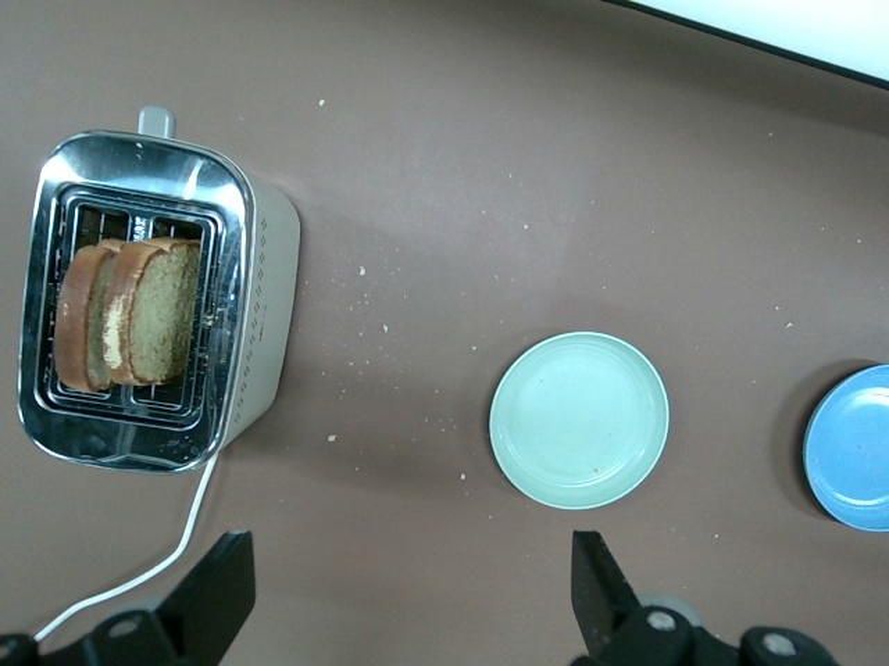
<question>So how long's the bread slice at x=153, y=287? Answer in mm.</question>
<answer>100</answer>
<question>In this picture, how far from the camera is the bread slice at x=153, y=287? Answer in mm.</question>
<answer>362</answer>
